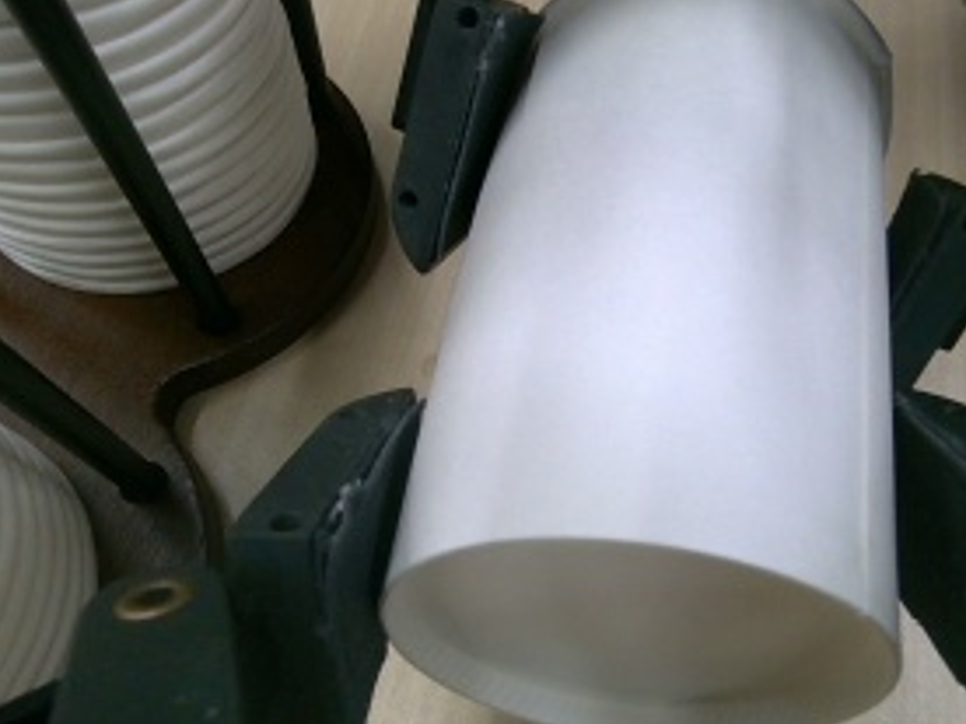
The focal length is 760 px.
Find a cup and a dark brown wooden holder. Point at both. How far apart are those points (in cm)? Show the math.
Cup: at (656, 375), depth: about 6.8 cm
Dark brown wooden holder: at (267, 302), depth: about 16.4 cm
Gap in the image plane: about 7.6 cm
Depth gap = 16.4 - 6.8 = 9.6 cm
Distance = sqrt(gap in the image plane^2 + depth gap^2) = sqrt(7.6^2 + 9.6^2) = 12.2 cm
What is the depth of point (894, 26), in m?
0.244
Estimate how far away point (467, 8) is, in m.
0.099
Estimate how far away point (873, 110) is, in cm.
9.8
